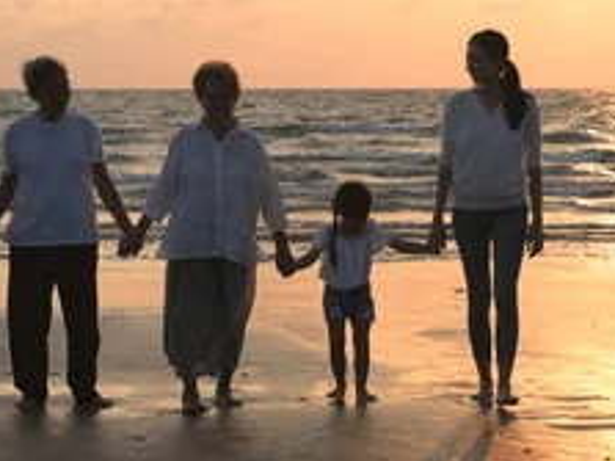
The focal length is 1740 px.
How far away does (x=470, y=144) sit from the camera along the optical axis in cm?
878

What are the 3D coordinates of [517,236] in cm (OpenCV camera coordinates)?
(105, 3, 881)

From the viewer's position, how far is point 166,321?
349 inches

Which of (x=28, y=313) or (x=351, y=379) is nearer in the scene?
(x=28, y=313)

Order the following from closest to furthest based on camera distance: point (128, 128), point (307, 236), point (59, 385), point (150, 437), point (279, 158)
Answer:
point (150, 437) < point (59, 385) < point (307, 236) < point (279, 158) < point (128, 128)

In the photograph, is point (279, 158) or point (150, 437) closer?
point (150, 437)

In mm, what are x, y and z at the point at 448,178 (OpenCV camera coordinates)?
(718, -269, 8940)

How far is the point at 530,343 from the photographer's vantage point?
38.8 feet

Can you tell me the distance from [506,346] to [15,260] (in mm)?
2567

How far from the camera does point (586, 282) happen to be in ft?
53.6

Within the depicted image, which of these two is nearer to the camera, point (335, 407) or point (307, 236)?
point (335, 407)

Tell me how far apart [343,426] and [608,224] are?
56.9ft

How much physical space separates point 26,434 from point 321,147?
45255 mm

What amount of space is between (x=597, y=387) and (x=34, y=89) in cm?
359

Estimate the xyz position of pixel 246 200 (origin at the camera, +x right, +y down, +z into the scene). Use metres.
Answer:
(-0.31, -0.15, 8.82)

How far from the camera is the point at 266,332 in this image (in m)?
12.3

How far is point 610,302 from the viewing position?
47.9 feet

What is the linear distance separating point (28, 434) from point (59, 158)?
145 centimetres

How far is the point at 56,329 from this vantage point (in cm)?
1262

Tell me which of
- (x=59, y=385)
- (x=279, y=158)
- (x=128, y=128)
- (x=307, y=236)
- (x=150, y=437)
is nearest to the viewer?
(x=150, y=437)

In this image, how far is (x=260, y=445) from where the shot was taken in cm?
785

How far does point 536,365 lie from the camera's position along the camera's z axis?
10.8m

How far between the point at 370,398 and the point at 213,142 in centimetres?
163
